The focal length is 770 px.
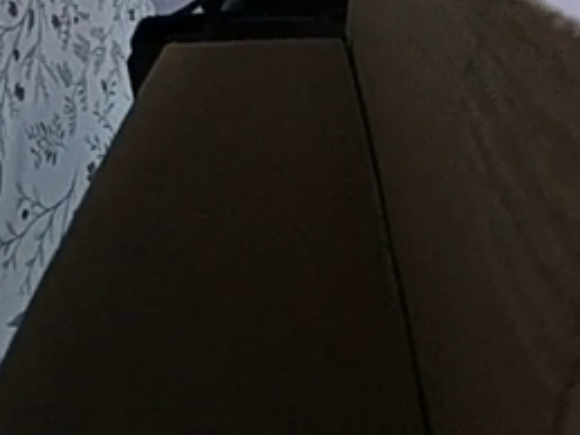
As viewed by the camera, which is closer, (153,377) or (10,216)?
(153,377)

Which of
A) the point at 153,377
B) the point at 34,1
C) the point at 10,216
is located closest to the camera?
the point at 153,377

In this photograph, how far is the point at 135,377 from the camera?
0.278 ft

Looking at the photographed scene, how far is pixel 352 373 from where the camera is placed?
8.6 cm

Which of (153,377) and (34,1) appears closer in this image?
(153,377)

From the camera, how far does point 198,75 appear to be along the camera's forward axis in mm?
162

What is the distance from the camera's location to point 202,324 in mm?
93

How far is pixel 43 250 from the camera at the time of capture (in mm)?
477

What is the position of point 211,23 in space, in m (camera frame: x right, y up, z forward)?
(-0.028, 0.070, 0.269)

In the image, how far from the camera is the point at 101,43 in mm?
596

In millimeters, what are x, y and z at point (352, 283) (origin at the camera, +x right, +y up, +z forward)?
(8, -9, 101)

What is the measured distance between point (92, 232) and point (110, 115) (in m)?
0.510

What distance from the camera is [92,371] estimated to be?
3.36 inches

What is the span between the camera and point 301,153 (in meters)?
0.133

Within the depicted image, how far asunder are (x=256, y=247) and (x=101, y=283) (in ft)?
0.074

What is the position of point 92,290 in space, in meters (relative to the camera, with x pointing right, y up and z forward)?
(-0.026, -0.009, 0.098)

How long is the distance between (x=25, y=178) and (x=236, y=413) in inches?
16.52

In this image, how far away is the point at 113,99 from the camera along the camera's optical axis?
603 mm

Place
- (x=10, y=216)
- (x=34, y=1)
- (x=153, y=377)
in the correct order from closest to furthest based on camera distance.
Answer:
1. (x=153, y=377)
2. (x=10, y=216)
3. (x=34, y=1)

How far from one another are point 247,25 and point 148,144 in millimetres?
137

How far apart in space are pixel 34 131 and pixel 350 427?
0.448 metres

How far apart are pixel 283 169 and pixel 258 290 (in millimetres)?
33
